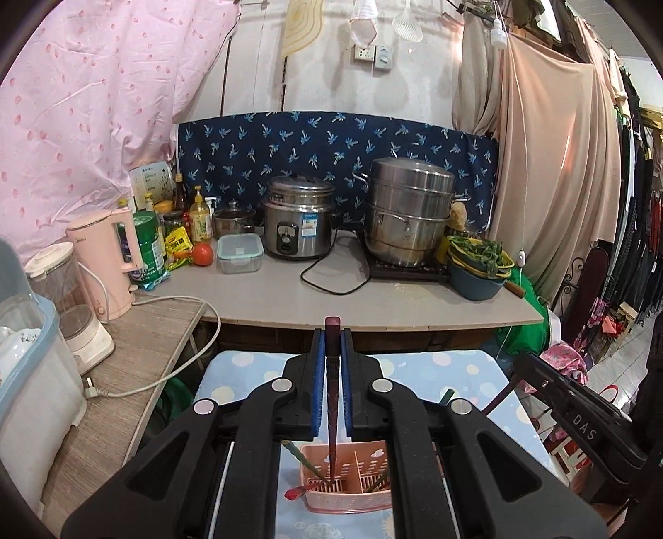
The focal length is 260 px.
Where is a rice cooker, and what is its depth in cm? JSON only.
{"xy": [298, 205], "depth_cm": 77.7}
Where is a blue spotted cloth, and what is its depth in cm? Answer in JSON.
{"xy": [475, 379], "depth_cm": 47.8}
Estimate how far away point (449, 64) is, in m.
0.852
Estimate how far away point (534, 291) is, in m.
1.120
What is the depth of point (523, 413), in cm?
36.9
